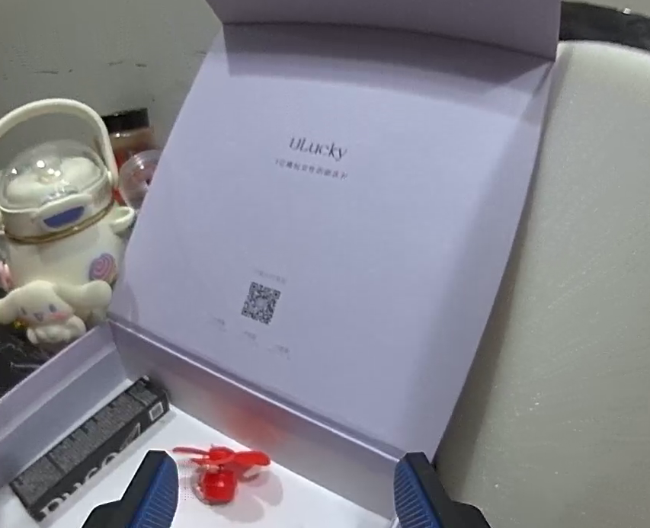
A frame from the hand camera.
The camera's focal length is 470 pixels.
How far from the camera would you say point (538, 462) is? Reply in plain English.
That's 0.167 m.
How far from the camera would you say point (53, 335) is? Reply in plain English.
That's 0.265 m.
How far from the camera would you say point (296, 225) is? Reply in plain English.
That's 0.248 m.
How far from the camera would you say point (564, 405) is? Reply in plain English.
That's 0.158 m.
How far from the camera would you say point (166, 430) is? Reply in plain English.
That's 0.275 m.
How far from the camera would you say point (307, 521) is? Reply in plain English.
That's 0.229 m.
